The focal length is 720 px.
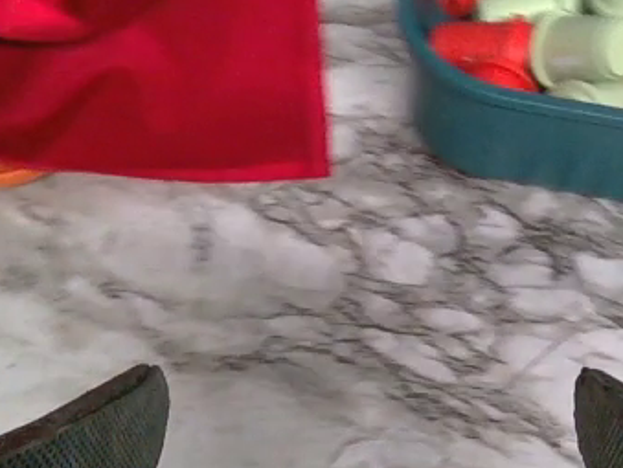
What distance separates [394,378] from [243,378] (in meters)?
0.056

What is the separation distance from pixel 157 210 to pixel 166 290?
0.040 m

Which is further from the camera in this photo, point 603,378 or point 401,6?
point 401,6

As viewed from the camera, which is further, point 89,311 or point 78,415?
point 89,311

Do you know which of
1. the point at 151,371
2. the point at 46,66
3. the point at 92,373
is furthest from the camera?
the point at 46,66

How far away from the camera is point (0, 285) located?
29.3 cm

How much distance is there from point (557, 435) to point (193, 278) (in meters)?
0.153

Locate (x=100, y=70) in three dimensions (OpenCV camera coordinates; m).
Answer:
(-0.092, -0.071, 0.330)

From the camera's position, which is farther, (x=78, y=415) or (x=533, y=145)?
(x=533, y=145)

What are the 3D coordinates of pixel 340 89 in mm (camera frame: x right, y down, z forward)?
(15, -68, 349)

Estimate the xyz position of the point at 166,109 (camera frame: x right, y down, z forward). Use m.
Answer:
(-0.063, -0.055, 0.330)

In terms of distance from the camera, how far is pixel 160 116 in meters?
0.329

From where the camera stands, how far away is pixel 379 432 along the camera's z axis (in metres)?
0.255

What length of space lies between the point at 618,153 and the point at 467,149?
2.33 inches

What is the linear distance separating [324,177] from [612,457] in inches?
8.37

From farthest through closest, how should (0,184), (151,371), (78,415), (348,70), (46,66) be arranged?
(348,70), (46,66), (0,184), (151,371), (78,415)

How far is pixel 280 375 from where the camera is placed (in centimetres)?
26.8

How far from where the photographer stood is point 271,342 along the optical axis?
0.905 feet

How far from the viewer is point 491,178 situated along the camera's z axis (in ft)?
1.014

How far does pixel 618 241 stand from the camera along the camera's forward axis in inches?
11.75

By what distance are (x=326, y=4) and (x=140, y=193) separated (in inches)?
5.71

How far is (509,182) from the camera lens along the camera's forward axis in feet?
1.037

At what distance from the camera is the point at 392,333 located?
0.907 feet
